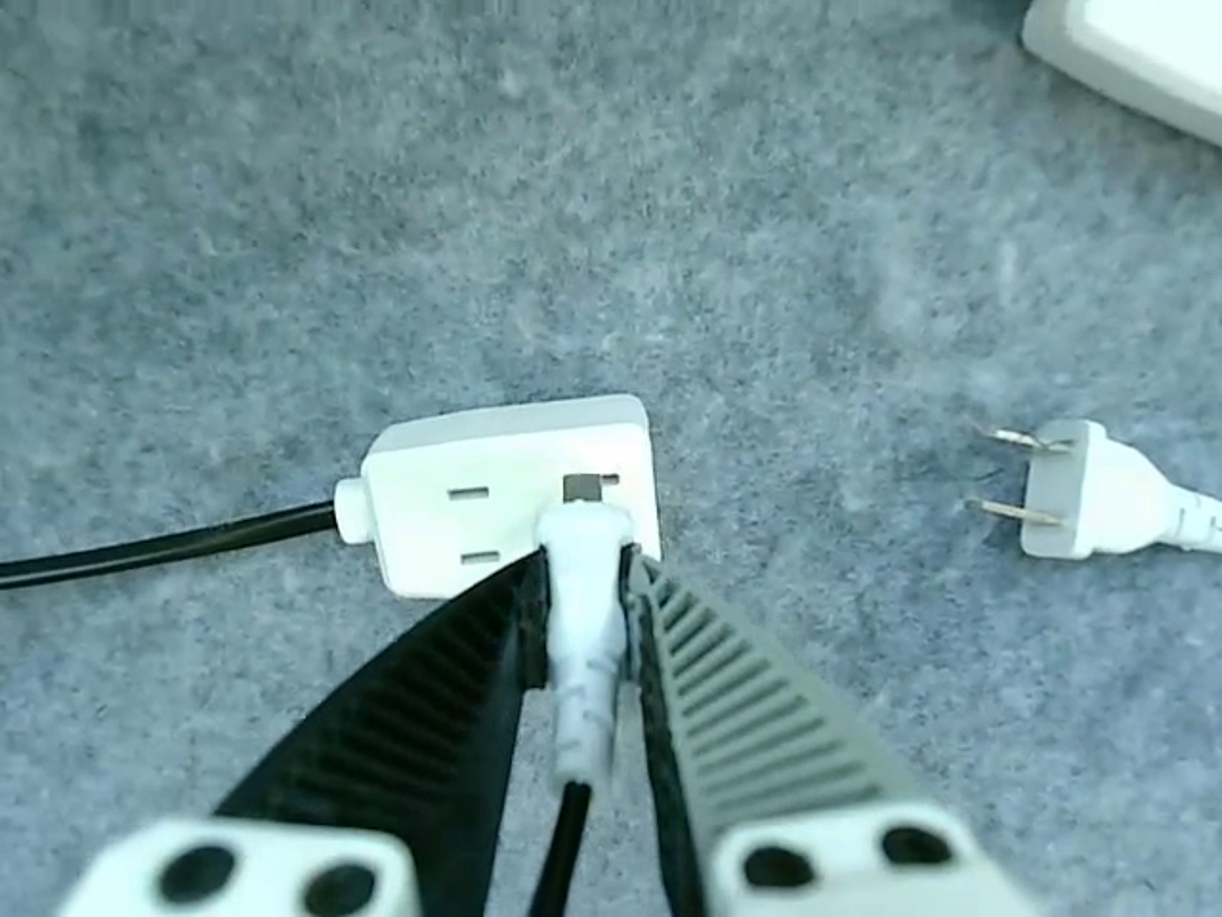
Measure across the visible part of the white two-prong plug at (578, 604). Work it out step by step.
Physical span ~ 4.3 cm
Opposite edges: (568, 786), (585, 502)
Span in pixels = sqrt((585 - 568)**2 + (786 - 502)**2) = 285 px
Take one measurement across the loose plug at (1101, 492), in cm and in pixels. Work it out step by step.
Physical span ~ 2.2 cm
Opposite edges: (1101, 425), (1101, 553)
Span in pixels = 553 - 425 = 128 px
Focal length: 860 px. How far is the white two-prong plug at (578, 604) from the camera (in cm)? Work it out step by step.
Depth = focal length * physical span / span in pixels = 860 * 4.3 / 285 = 13.0 cm
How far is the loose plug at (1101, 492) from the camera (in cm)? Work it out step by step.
Depth = focal length * physical span / span in pixels = 860 * 2.2 / 128 = 14.8 cm
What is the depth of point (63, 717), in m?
0.18
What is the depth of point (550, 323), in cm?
14.6
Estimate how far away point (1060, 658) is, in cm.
17.1
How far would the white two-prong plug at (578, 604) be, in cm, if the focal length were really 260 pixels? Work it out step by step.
Depth = focal length * physical span / span in pixels = 260 * 4.3 / 285 = 3.9 cm
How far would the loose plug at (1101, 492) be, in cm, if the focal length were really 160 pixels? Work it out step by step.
Depth = focal length * physical span / span in pixels = 160 * 2.2 / 128 = 2.8 cm
